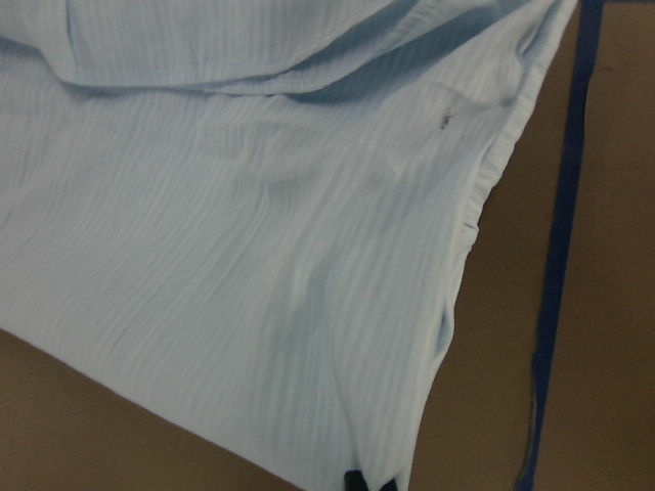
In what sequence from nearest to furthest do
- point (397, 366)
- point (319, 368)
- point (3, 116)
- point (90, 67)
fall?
point (397, 366) < point (319, 368) < point (90, 67) < point (3, 116)

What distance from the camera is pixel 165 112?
0.276 m

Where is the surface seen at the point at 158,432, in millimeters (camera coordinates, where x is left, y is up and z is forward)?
(102, -113, 283)

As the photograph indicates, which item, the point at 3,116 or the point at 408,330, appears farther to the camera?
the point at 3,116

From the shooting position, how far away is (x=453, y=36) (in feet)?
0.749

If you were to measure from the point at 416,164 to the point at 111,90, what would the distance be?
0.193 meters

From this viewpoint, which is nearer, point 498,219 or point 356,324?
point 356,324

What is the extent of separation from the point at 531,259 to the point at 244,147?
16.2cm

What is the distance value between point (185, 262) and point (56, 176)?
0.104 m

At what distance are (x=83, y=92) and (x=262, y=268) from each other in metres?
0.161

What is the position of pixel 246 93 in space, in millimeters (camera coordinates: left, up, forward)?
(46, 83, 261)

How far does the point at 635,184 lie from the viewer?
22.4 cm

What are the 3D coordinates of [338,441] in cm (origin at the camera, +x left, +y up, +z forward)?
(-0.4, -7.6, 18.2)

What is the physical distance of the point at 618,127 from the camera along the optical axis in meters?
0.225

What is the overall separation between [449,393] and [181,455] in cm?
16.1

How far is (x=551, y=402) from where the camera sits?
0.234 m

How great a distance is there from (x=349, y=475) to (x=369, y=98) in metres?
0.176

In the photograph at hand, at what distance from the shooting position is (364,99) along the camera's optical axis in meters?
0.245

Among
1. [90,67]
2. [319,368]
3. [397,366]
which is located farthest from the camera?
[90,67]

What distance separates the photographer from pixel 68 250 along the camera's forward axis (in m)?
0.289

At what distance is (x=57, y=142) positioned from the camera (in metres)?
0.294

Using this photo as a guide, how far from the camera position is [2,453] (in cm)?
30.9

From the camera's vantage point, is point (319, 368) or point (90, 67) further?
point (90, 67)
